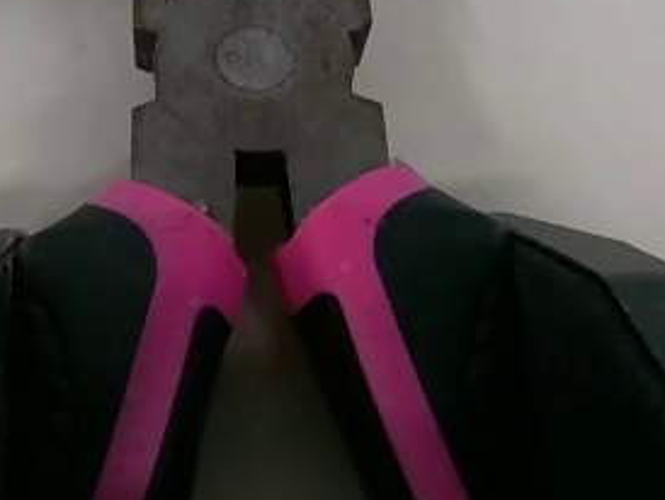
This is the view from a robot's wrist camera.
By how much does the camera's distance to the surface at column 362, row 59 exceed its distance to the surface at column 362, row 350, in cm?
4 centimeters

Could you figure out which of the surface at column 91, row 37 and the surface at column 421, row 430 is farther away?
the surface at column 91, row 37

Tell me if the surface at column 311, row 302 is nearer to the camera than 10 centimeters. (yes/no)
yes

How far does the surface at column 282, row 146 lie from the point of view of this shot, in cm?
10 centimeters

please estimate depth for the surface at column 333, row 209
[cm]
9 centimeters

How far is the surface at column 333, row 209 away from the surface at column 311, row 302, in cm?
1 centimeter

